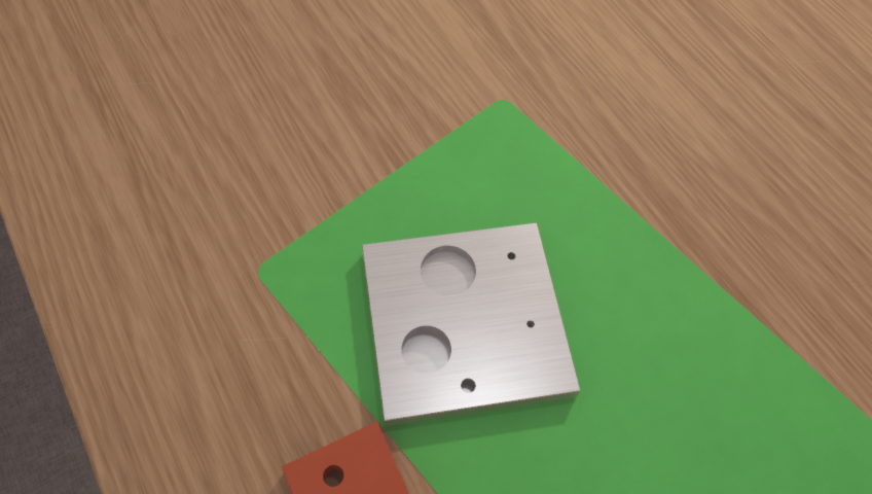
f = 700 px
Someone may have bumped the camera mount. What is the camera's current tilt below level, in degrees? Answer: 62
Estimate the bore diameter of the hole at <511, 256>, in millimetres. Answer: 6
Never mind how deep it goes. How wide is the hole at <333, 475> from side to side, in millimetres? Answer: 12
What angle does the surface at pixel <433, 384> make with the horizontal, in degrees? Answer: 0
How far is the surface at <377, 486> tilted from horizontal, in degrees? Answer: 0
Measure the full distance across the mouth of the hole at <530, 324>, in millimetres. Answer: 5
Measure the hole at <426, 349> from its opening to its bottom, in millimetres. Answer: 12
